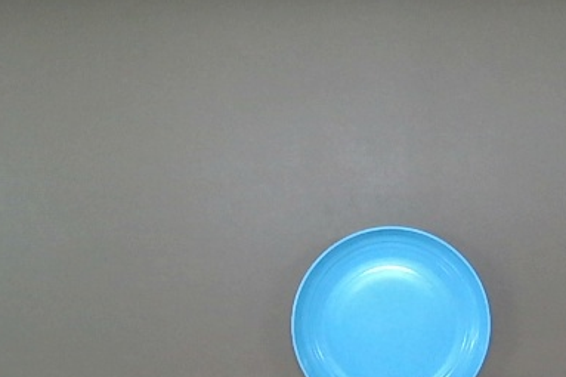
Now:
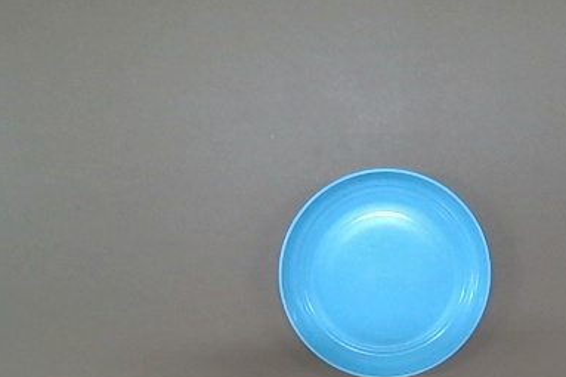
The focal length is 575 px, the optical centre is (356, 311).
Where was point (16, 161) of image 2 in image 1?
[50, 216]
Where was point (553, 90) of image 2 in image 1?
[546, 157]
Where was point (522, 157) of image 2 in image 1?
[518, 217]
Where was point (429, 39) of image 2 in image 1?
[432, 110]
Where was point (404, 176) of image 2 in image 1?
[409, 233]
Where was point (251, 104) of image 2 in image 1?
[269, 166]
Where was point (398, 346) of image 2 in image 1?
out of view
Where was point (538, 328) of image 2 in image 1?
out of view
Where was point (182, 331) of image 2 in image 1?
out of view
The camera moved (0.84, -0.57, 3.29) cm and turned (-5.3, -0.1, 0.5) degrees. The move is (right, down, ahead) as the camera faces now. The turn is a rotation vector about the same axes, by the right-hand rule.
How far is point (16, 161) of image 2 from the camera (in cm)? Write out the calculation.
Match in image 1: (50, 216)
Lens distortion: small
With the camera's turn undone = (50, 216) rotated by (5.3, 0.1, -0.5) degrees = (44, 163)
Shift in x = 44 − 16 = 28 px
Pixels from centre = 44 − 356 = -312 px
Depth = (focal length × move right − pixels from centre × move ahead) ÷ shift = (575 × 0.84 − (-312) × 3.29) ÷ 28 = (483 − (-1026.48)) ÷ 28 = 1509.48 ÷ 28 = 53.9 cm
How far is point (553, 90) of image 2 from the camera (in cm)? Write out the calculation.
Match in image 1: (546, 157)
Lens distortion: small
With the camera's turn undone = (546, 157) rotated by (5.3, 0.1, -0.5) degrees = (551, 97)
Shift in y = 97 − 90 = 7 px, too small to triangulate
Estimated depth ≈ 52.8 cm
